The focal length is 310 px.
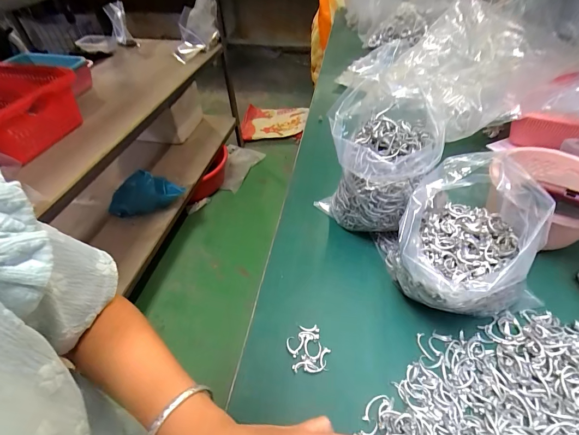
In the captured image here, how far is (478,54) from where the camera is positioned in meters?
0.601

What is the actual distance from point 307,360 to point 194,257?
43.19 inches

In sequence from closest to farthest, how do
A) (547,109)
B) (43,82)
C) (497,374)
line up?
(497,374) → (547,109) → (43,82)

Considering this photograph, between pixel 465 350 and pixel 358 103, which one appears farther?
pixel 358 103

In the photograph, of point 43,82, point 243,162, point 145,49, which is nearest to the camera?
point 43,82

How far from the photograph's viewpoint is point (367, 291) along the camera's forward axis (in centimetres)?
38.2

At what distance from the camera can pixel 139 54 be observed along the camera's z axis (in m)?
1.362

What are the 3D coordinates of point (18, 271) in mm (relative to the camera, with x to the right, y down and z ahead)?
(-178, 36, 203)

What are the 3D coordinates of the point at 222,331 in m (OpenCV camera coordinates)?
(-0.264, 0.448, 1.211)

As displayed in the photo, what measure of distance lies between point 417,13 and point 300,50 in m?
1.315

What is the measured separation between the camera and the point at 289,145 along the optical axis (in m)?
1.697

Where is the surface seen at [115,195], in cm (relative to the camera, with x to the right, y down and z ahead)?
(-64.5, -8.0, 114.4)

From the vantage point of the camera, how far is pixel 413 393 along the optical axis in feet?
0.984

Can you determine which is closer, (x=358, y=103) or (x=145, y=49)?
(x=358, y=103)

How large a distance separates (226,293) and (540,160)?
1.101m

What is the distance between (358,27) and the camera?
897mm

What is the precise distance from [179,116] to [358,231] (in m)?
1.458

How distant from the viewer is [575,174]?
43.3cm

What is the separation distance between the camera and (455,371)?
12.33 inches

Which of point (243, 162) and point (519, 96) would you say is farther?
point (243, 162)

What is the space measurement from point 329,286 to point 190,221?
3.813 feet

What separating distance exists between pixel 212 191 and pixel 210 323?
0.663 meters

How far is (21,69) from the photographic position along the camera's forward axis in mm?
893
